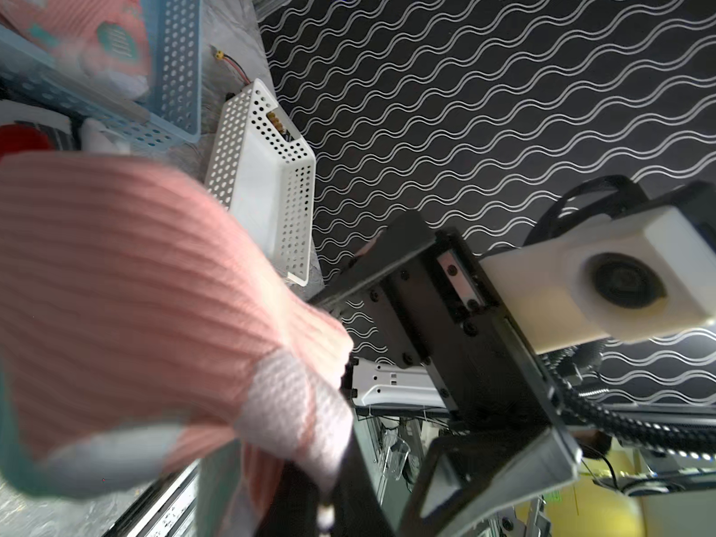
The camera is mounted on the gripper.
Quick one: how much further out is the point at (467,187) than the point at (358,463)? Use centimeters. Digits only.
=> 59.5
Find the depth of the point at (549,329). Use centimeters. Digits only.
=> 15.9
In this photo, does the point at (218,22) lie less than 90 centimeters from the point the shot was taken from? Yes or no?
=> yes
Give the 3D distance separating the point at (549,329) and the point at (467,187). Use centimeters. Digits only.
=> 56.2
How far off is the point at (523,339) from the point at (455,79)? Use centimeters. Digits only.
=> 62.5
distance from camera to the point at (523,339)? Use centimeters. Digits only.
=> 16.2
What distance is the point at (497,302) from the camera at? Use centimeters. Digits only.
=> 16.3
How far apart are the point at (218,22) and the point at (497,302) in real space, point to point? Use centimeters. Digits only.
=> 67.5
